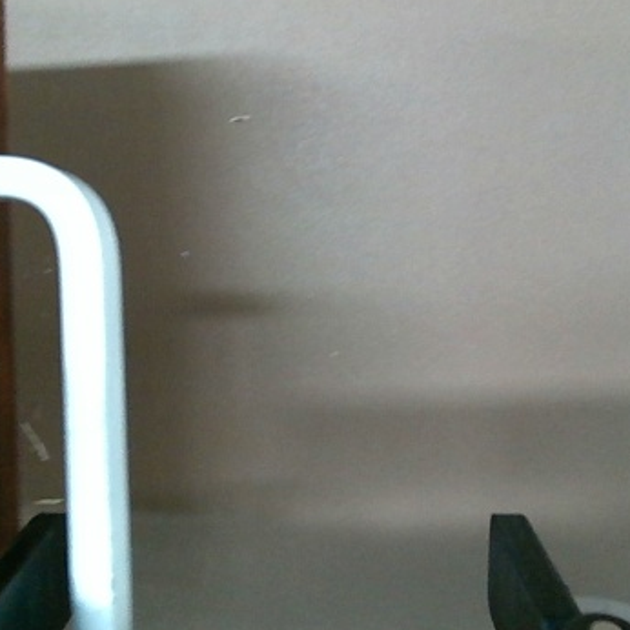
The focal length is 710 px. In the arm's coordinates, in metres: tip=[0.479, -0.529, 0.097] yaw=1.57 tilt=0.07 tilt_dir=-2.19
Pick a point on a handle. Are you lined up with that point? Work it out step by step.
Handle: at (95, 421)
Where the gripper would land: (318, 415)
Gap right in the image ≈ -0.029 m
Gap up in the image ≈ 0.036 m
Image right, in the arm's axes = (cos(yaw), sin(yaw)) = (cos(1.57), sin(1.57)) = (0.001, 1.000)
Image up, in the arm's axes = (-sin(yaw), cos(yaw)) = (-1.000, 0.001)
Move = gap right × image right + gap up × image up = -0.029 × (0.001, 1.000) + 0.036 × (-1.000, 0.001) = (-0.036, -0.029) m
New position = tip + move = (0.479, -0.529) + (-0.036, -0.029) = (0.443, -0.558) m
Distance to move = √((-0.036)² + (-0.029)²) = 0.046 m
Lined up (within 0.02 m)? 0.046 ≥ 0.02, so no
